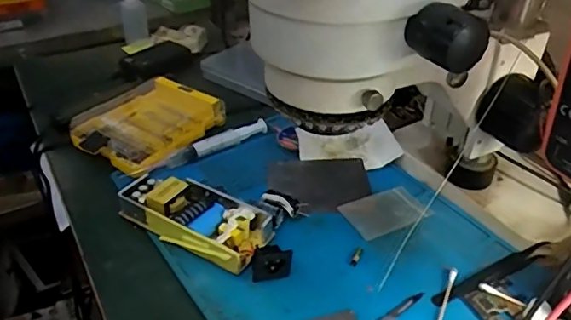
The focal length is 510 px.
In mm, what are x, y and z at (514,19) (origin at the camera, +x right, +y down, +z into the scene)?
(172, -106, 387)

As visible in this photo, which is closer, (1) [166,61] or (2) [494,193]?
(2) [494,193]

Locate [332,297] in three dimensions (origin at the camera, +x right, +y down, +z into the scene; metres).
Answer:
(0.036, 0.105, 0.391)

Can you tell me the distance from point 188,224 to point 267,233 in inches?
2.59

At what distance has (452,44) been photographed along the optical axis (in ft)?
0.872

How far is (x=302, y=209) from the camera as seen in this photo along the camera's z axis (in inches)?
18.24

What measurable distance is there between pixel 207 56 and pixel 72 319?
677 mm

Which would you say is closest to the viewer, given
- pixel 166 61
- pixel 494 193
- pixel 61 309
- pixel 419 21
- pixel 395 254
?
pixel 419 21

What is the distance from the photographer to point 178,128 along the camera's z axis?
1.723 ft

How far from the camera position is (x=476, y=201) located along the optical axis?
46.2 cm

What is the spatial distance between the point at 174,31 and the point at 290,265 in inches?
17.45

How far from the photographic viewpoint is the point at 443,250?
0.427 m

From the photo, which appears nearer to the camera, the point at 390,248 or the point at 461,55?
the point at 461,55

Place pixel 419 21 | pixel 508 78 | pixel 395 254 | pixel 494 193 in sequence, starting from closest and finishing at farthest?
pixel 419 21 < pixel 508 78 < pixel 395 254 < pixel 494 193

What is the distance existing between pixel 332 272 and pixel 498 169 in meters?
0.204

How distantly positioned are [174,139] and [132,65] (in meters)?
0.153

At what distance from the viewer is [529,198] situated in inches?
18.25

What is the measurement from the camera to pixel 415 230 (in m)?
0.445

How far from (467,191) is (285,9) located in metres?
0.278

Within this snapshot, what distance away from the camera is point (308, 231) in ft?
1.479

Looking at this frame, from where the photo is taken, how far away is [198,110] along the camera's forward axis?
573 mm

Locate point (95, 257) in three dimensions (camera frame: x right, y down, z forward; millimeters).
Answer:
(-157, 80, 424)

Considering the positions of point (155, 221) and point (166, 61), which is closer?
point (155, 221)
